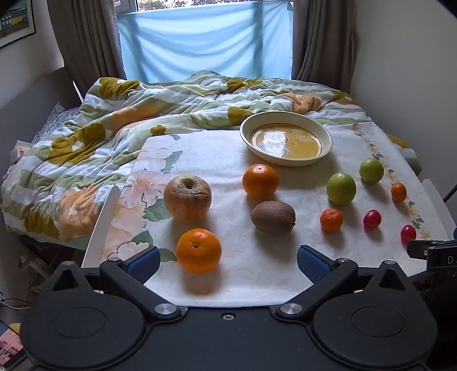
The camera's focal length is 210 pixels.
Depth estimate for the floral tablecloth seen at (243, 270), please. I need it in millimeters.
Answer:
around 264 millimeters
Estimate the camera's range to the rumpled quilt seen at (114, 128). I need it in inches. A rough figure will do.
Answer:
around 34 inches
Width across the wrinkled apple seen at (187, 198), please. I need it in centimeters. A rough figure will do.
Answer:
around 7 centimeters
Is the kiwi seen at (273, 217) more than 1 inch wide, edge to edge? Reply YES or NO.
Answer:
YES
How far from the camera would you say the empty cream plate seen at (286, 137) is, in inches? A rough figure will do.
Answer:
around 18 inches
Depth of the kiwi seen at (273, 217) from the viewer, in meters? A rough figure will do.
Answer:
around 0.28 meters
